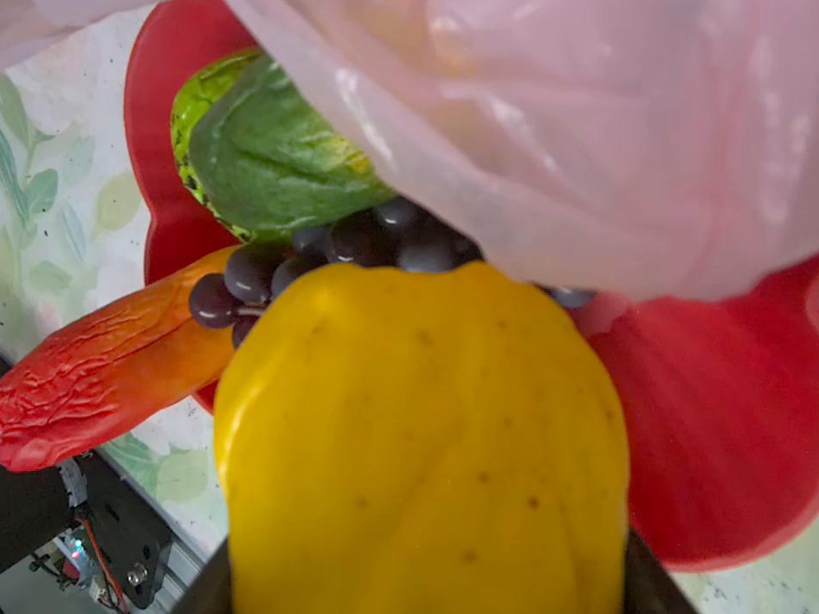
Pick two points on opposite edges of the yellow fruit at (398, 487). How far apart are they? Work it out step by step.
Real span ≈ 5.4 cm
Endpoints: (223, 487), (627, 487)
Apparent span = 627 − 223 = 404 px
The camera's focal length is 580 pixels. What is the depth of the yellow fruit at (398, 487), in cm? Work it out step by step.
Distance = focal length × real span / apparent span = 580 × 5.4 / 404 = 7.8 cm
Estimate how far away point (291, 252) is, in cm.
19.3
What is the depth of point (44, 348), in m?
0.211
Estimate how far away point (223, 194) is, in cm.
15.0
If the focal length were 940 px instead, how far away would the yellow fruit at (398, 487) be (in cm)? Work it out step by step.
Distance = focal length × real span / apparent span = 940 × 5.4 / 404 = 12.6 cm
